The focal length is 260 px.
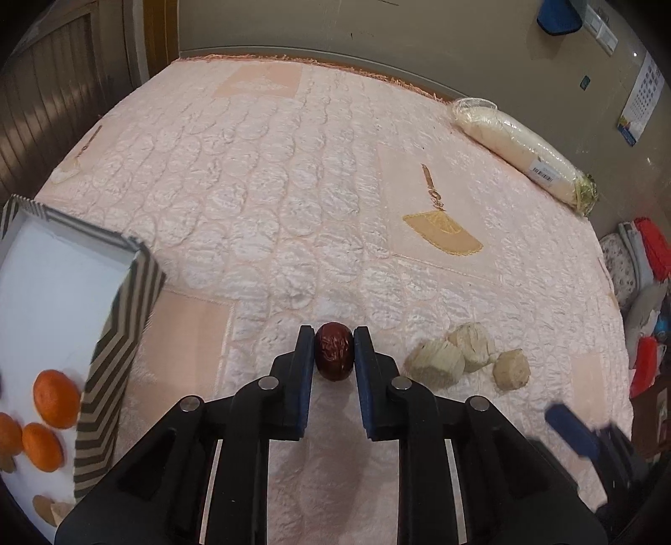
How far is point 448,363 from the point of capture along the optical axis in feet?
0.381

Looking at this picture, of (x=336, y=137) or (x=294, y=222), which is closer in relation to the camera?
(x=294, y=222)

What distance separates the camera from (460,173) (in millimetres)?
241

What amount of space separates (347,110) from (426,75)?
377mm

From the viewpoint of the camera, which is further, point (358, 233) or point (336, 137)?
point (336, 137)

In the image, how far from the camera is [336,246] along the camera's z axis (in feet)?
0.531

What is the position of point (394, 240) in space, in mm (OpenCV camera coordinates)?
(43, -24, 175)

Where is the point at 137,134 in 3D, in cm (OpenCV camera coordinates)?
(-20.2, -14.5, 18.1)

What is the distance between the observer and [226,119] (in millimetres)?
207

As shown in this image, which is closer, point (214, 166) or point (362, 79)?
point (214, 166)

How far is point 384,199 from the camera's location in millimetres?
192

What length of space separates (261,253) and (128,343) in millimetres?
93

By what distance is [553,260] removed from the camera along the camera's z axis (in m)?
0.218

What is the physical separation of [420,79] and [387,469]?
0.663 metres

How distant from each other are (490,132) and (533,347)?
0.274 meters

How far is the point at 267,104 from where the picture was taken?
0.759ft

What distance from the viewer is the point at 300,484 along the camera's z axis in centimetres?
9.5

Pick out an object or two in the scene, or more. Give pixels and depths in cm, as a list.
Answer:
- red date (334,351): 11.0 cm
- wrapped white radish (520,155): 26.0 cm
- pink quilted cover (269,210): 16.4 cm
- striped box (122,336): 9.0 cm
